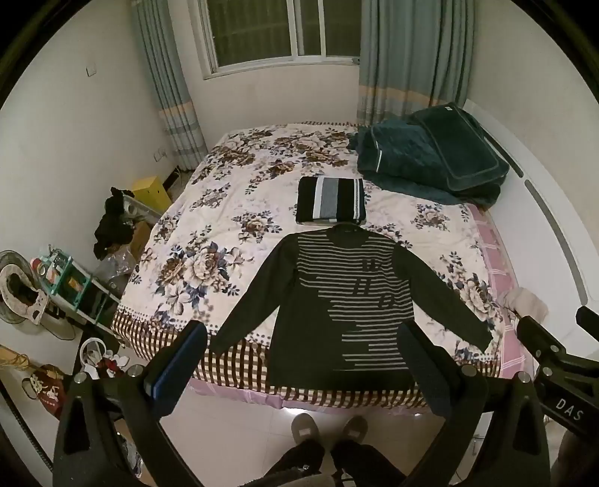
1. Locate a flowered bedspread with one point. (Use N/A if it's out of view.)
210,239
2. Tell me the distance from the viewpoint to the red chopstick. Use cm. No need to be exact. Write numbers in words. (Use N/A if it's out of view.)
N/A
